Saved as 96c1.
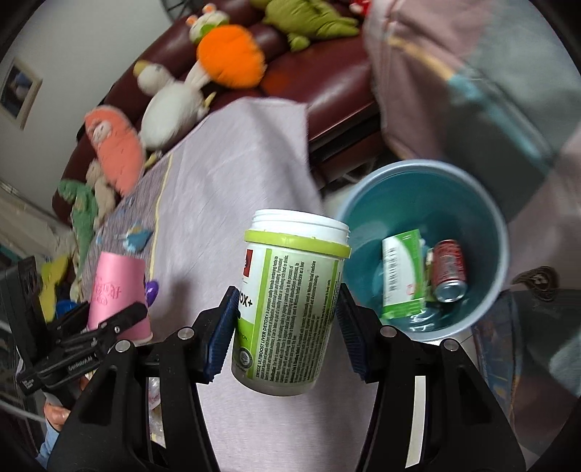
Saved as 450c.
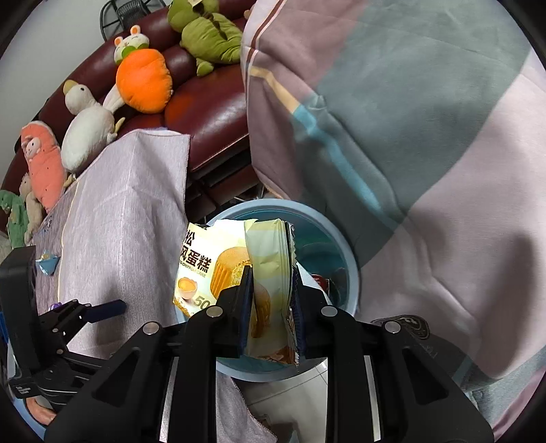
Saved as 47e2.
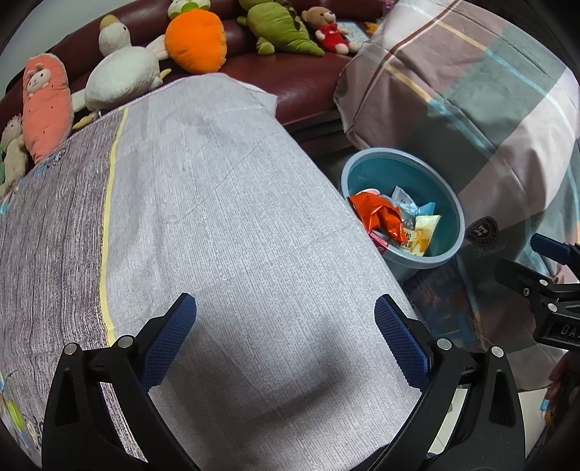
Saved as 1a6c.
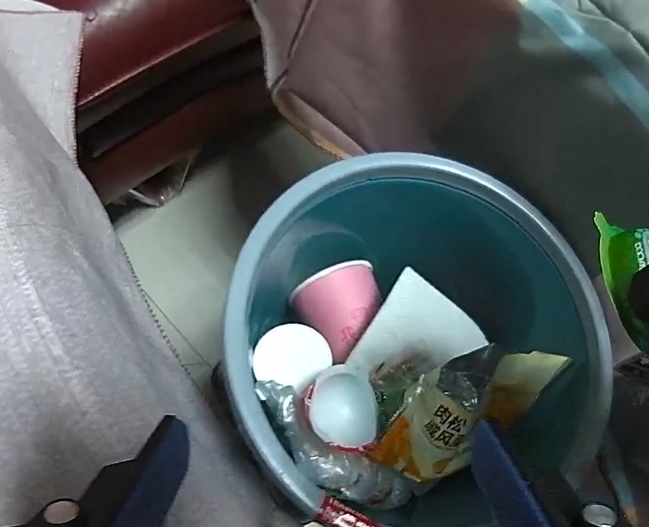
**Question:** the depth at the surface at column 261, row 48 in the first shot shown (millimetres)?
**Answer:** 672 mm.

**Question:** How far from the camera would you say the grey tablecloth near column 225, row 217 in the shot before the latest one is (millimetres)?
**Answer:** 208 mm.

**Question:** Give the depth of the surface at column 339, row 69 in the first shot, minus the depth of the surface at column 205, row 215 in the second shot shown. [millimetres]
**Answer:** -260 mm.

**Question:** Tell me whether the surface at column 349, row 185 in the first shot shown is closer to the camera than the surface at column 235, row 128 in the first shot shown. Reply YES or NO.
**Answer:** NO.

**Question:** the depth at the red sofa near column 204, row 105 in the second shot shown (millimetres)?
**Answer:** 525 mm.

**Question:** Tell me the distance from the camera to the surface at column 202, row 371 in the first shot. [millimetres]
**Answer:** 61 mm.

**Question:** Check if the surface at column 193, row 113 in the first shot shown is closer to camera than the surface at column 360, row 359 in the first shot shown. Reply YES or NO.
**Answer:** NO.

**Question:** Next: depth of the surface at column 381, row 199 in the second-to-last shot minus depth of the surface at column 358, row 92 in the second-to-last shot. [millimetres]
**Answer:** -141 mm.

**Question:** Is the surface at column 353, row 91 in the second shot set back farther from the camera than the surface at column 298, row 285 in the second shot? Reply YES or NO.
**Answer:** YES.

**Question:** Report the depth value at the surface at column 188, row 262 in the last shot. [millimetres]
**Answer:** 693 mm.

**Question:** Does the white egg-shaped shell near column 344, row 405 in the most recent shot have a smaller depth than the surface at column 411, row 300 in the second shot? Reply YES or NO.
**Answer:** NO.

